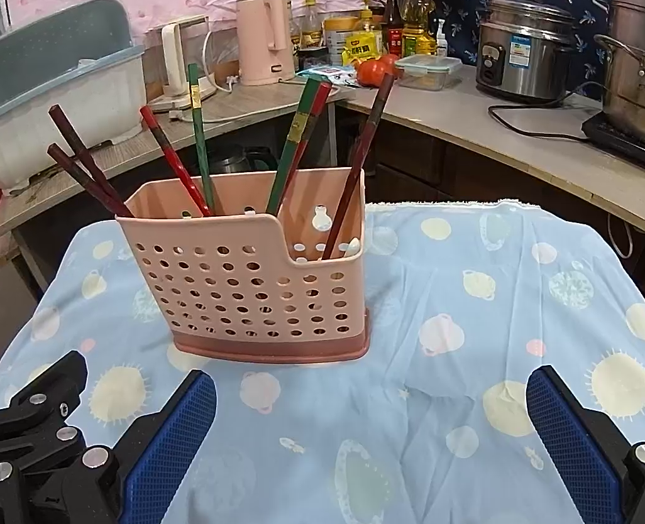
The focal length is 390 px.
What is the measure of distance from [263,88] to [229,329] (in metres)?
0.769

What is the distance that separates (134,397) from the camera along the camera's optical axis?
0.312 metres

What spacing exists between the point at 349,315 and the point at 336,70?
2.824ft

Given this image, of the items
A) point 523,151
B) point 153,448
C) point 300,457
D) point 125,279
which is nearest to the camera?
point 153,448

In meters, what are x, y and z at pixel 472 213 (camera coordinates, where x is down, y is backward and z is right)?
(-0.060, -0.452, 0.183)

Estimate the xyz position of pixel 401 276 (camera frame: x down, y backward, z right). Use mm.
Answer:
(14, -394, 80)

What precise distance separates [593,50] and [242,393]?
3.878ft

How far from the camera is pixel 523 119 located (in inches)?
28.05

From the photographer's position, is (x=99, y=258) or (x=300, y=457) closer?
(x=300, y=457)

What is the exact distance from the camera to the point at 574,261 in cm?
36.4

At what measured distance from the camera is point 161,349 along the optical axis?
355 mm

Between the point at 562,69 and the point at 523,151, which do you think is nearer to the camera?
the point at 523,151

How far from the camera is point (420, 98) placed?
0.835 metres

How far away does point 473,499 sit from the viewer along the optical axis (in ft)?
0.700

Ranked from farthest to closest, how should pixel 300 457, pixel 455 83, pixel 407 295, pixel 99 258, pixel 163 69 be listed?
1. pixel 455 83
2. pixel 163 69
3. pixel 99 258
4. pixel 407 295
5. pixel 300 457

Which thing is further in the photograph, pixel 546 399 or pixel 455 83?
pixel 455 83

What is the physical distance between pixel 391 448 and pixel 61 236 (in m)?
0.737

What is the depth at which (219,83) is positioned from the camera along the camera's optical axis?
99.5cm

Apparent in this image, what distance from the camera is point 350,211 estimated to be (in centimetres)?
29.3

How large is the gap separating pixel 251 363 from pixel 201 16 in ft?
2.742

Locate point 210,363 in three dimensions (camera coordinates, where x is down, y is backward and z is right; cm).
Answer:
(9.1, -33.6, -10.3)

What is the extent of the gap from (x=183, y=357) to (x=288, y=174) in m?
0.217

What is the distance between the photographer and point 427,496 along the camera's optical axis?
0.730ft
